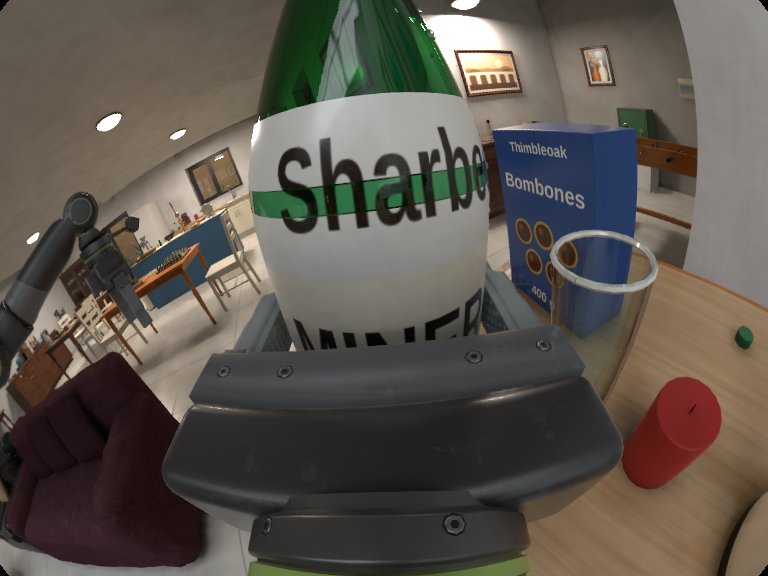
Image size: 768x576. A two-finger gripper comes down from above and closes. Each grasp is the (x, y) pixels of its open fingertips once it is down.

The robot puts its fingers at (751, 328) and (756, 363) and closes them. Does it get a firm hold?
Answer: No

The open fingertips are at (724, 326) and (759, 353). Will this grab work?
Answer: Yes

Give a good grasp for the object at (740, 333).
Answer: [[730, 330], [754, 350]]

